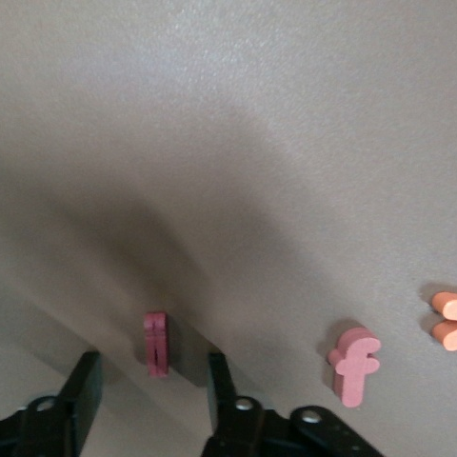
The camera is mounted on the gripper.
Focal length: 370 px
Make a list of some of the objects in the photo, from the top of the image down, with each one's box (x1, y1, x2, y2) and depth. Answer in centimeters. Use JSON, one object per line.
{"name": "dark pink foam piece", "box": [144, 312, 169, 377], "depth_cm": 13.9}
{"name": "dark pink foam piece", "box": [328, 328, 381, 407], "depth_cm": 14.2}

